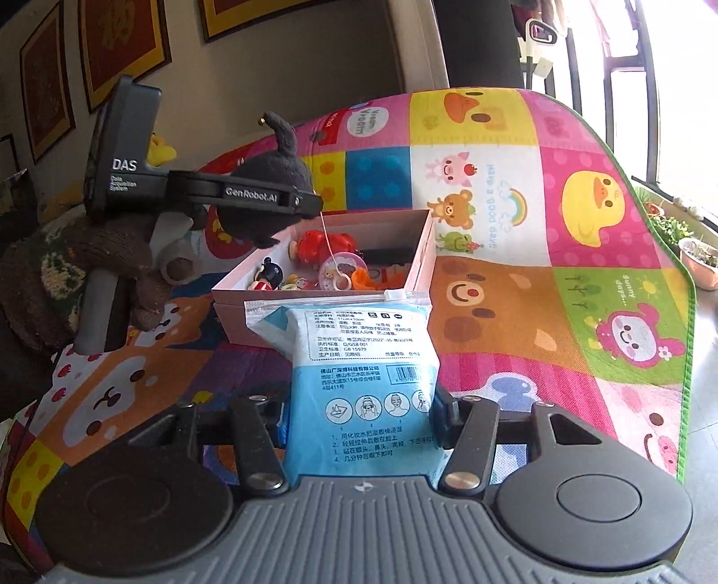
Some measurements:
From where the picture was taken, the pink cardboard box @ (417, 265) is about 29.6 cm away.
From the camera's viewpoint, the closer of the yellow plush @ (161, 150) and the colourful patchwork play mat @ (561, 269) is the colourful patchwork play mat.
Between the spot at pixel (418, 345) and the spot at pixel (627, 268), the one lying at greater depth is the spot at pixel (627, 268).
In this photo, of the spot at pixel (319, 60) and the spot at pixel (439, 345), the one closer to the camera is the spot at pixel (439, 345).
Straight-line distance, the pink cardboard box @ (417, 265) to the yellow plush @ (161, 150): 143.5 cm.
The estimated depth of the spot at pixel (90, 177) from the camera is 12.7 cm.
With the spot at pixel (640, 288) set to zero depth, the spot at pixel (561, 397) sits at -11.7 cm.
